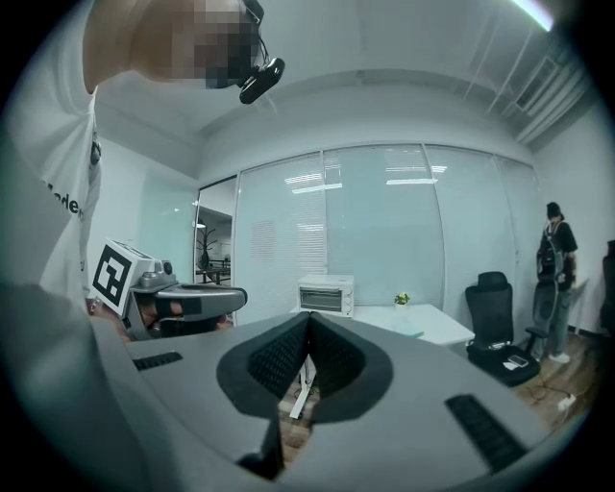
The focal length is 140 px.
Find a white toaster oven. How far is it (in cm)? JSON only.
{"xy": [328, 294], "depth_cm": 97.6}
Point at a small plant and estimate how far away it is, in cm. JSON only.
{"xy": [402, 298], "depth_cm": 95.0}
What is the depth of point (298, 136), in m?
1.471
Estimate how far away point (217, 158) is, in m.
1.836
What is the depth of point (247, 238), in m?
1.545
